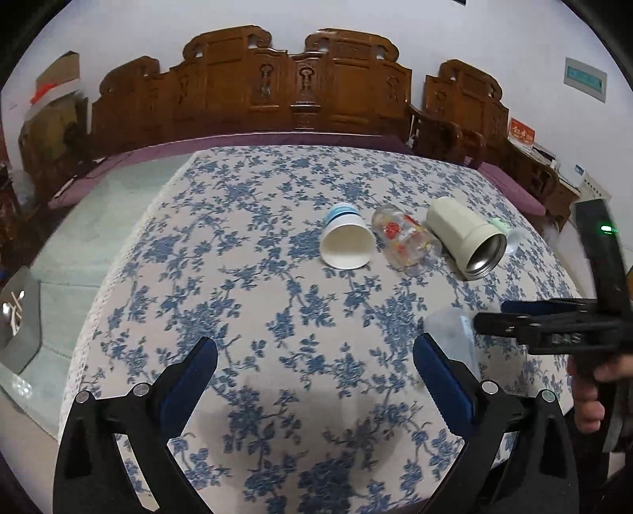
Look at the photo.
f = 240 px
The picture puts the paper cup seen at <347, 241> at a depth of 30.5 centimetres.
In the comparison between the spot at <469, 443> and the spot at <122, 214>, the closer to the camera is the spot at <469, 443>.
The Euclidean distance from the spot at <283, 96> to the paper cup seen at <347, 241> measures 120.2 centimetres.
The real-world distance between the spot at <469, 443> and the spot at <122, 214> is approximately 62.5 centimetres.
The spot at <239, 207> lies at roughly 41.6 centimetres from the camera.
Between the spot at <513, 231> and the spot at <201, 110>, the one more in the foreground is the spot at <513, 231>.
Out of the spot at <207, 225> and the spot at <283, 96>, the one further from the camera is the spot at <283, 96>.
Straight-line distance, the spot at <239, 207> to the spot at <201, 110>: 113.7 centimetres.
